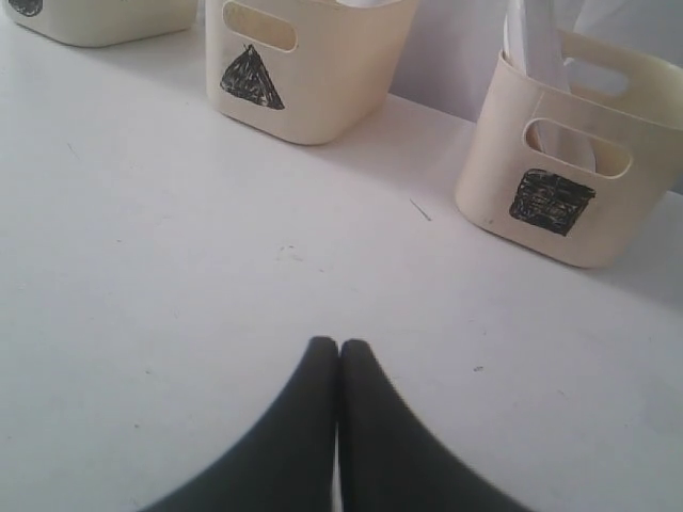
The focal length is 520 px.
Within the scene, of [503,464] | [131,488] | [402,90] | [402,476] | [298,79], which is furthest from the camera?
[402,90]

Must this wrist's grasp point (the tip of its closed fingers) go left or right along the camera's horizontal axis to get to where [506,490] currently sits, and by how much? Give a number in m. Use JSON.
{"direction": "right", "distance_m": 0.090}

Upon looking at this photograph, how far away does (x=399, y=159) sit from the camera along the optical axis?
0.577 metres

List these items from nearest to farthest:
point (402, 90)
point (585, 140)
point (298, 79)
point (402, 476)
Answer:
point (402, 476) < point (585, 140) < point (298, 79) < point (402, 90)

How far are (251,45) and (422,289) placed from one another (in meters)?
0.281

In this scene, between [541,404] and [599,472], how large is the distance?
0.047m

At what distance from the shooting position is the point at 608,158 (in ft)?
1.369

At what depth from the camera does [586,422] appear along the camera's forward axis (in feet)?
1.086

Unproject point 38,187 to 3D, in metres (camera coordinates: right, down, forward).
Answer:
(-0.237, -0.035, 0.418)

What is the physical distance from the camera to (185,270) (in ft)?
1.226

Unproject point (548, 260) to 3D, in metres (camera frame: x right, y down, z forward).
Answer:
(0.185, 0.026, 0.471)

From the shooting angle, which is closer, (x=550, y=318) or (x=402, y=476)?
(x=402, y=476)

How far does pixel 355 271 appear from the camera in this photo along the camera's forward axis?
16.00 inches

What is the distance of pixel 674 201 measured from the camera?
24.39 inches

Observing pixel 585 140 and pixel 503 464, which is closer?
pixel 503 464

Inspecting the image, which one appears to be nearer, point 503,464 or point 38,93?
point 503,464

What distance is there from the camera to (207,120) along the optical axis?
0.564 m

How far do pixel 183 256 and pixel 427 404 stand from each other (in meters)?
0.200

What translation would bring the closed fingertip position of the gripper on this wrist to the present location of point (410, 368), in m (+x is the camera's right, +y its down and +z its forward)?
(0.046, 0.057, 0.220)

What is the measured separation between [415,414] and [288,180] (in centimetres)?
26.1

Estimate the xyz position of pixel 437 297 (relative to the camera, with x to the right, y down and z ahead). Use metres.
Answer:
(0.074, 0.050, 0.400)

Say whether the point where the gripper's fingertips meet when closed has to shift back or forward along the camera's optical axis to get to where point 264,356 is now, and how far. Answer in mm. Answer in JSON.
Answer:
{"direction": "forward", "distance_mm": 206}

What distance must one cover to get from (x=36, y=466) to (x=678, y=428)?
36.7 centimetres

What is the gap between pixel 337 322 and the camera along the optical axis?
36.0 cm

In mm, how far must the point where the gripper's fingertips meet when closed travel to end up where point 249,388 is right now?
201

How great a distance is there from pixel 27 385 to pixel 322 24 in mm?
352

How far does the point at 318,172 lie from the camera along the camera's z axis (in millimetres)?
523
